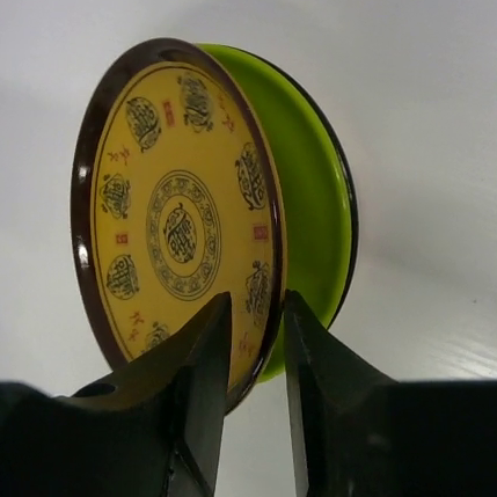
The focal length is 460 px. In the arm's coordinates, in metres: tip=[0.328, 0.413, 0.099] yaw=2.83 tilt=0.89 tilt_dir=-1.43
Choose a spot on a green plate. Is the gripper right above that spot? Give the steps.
Green plate: at (308, 211)
Going straight down, the gripper lands at: (265, 298)
Error right in the image ≈ 0.002 m
Error up in the image ≈ 0.028 m
Image right, in the arm's axes = (cos(yaw), sin(yaw)) = (cos(2.83), sin(2.83)) = (-0.952, 0.307)
Image up, in the arm's axes = (-sin(yaw), cos(yaw)) = (-0.307, -0.952)
Move = error right × image right + error up × image up = 0.002 × (-0.952, 0.307) + 0.028 × (-0.307, -0.952) = (-0.010, -0.026) m
New position = tip + move = (0.328, 0.413) + (-0.010, -0.026) = (0.318, 0.387) m
Distance to move = √((-0.010)² + (-0.026)²) = 0.028 m
Lined up (within 0.02 m)? 0.028 ≥ 0.02, so no
